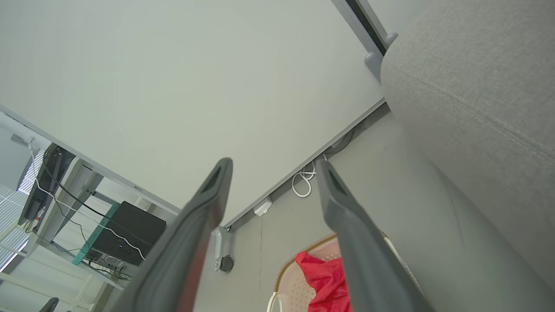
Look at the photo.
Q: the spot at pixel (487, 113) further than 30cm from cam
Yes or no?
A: No
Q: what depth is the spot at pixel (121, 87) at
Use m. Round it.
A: 0.66m, roughly.
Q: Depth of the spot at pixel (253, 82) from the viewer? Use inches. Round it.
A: Somewhere near 27in.
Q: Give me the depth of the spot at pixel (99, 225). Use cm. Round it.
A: I'd estimate 149cm.
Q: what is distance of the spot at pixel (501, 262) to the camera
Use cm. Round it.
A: Roughly 36cm from the viewpoint.
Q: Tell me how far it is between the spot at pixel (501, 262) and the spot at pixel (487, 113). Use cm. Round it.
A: About 35cm.
